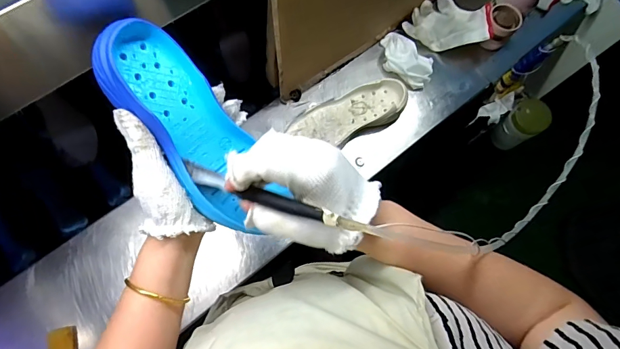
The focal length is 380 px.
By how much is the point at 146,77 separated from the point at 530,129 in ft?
2.504

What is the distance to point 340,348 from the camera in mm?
241

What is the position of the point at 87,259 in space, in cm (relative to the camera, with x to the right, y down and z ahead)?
(-37.1, 14.2, 63.1)

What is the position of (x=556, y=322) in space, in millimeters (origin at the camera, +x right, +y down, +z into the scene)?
(196, 118, 301)

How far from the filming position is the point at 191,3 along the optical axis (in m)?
0.717

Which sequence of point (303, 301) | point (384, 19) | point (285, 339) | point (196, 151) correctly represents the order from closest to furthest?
point (285, 339)
point (303, 301)
point (196, 151)
point (384, 19)

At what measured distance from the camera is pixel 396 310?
0.885ft

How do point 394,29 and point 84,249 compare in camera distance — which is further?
point 394,29

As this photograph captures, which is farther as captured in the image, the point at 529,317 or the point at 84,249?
the point at 84,249

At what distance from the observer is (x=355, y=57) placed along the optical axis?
2.543 ft

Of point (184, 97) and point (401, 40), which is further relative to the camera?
point (401, 40)

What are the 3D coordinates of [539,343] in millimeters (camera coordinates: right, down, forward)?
(178, 130, 292)

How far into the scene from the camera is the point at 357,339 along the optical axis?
247 millimetres

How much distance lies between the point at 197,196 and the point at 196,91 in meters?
0.104

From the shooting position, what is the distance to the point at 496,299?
1.035 ft

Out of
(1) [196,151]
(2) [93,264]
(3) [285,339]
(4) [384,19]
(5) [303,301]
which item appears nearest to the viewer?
(3) [285,339]

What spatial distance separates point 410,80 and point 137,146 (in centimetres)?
57.8

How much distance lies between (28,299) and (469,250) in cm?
68.3

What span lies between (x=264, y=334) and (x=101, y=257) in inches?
19.11

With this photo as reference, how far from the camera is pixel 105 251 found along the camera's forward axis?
632 millimetres

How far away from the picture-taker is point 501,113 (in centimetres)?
85.0

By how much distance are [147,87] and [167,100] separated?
0.020 meters

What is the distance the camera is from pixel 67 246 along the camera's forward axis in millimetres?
639
